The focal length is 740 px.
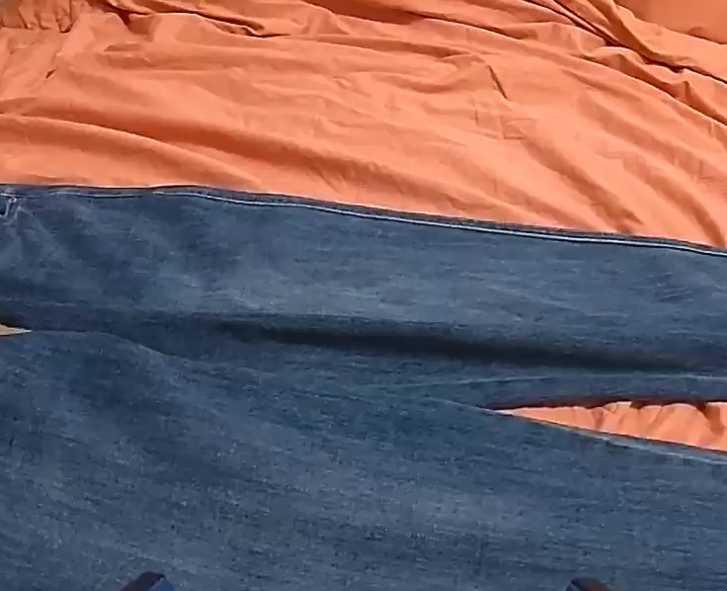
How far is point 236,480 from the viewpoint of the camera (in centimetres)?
36.1

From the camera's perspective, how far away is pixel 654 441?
40.3 cm

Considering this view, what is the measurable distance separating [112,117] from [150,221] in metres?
0.210

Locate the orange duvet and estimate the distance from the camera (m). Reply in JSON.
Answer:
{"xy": [381, 92], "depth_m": 0.811}

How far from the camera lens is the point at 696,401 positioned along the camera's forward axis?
0.453m

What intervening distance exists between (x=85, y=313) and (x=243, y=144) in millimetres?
268

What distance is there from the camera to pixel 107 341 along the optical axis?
41.6 cm

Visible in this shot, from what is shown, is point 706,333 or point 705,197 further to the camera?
point 705,197

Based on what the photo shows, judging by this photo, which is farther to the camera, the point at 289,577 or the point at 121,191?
the point at 121,191

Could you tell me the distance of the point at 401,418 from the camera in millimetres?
403

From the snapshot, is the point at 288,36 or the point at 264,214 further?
the point at 288,36

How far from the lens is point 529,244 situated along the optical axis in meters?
0.587

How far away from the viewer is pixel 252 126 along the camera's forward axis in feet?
2.453

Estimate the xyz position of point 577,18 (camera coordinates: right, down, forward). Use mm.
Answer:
(312, -422, 1012)

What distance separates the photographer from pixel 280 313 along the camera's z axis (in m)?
0.469

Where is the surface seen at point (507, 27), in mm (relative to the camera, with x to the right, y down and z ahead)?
(201, -388, 989)

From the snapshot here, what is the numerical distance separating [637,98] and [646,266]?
35.0 cm

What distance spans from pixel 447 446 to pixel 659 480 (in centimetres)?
12.1
